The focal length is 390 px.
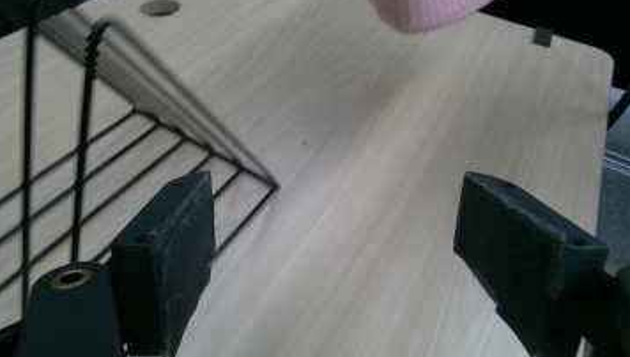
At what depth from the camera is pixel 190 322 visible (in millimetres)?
234

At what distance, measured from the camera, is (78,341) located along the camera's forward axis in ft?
0.177

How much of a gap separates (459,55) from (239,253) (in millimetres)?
353

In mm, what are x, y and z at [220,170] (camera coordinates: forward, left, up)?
(313, 78, 7)

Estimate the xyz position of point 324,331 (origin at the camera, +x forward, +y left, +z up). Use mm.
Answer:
(239, -6, -95)

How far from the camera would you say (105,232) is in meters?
0.268

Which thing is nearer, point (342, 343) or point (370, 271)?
point (342, 343)

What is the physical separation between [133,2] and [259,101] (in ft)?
0.857

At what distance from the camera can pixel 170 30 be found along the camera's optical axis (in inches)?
17.65

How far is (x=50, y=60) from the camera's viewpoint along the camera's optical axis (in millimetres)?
394

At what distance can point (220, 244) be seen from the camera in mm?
271

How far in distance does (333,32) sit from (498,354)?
1.240 feet

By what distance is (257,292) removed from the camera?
25.1cm

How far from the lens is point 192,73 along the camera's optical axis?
39.7cm

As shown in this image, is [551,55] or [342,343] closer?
[342,343]

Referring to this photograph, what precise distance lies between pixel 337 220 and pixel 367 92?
0.163m
